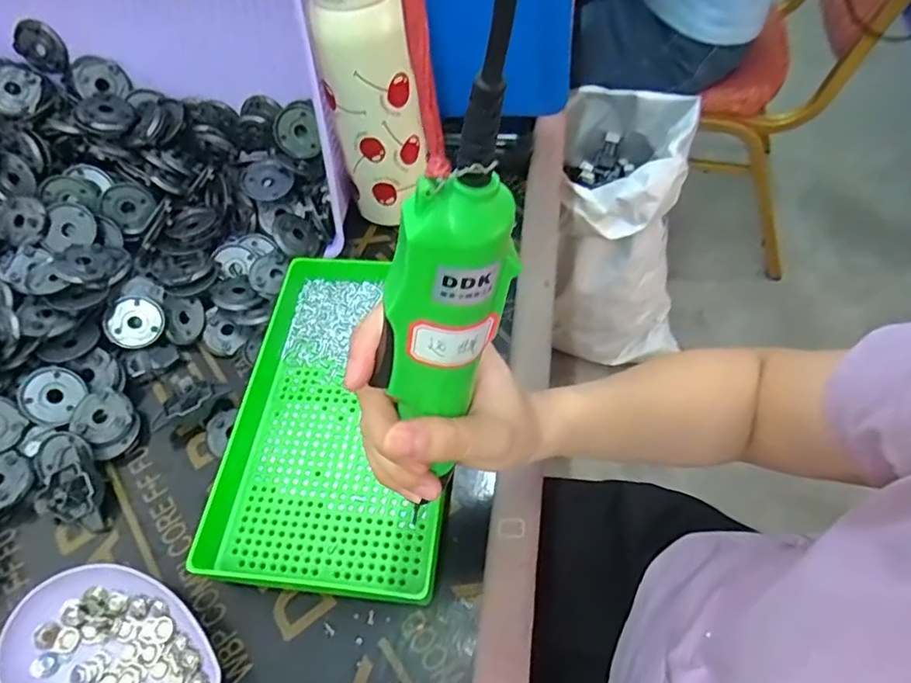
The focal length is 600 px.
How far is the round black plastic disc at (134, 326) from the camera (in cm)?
49.3
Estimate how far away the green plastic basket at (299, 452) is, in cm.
43.5
